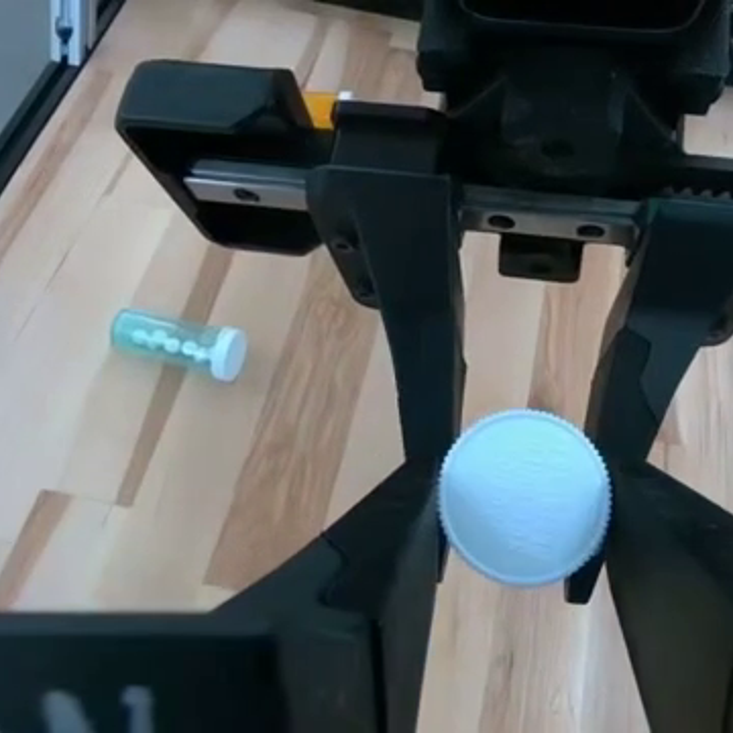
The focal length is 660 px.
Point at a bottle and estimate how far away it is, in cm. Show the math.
Position in the image: (206, 349)
Edges: (115, 320), (243, 359)
Span in the image = √((243 - 115)² + (359 - 320)²) = 134 px
Actual span ≈ 6.6 cm
Distance = focal length × actual span / span in the image = 660 × 6.6 / 134 = 32.5 cm
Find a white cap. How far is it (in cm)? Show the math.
Position in the image: (522, 471)
Edges: (525, 410), (525, 585)
Span in the image = 585 - 410 = 175 px
Actual span ≈ 2.6 cm
Distance = focal length × actual span / span in the image = 660 × 2.6 / 175 = 9.8 cm
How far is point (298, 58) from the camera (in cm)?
44.8
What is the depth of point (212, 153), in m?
0.14
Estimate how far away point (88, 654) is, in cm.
3.5
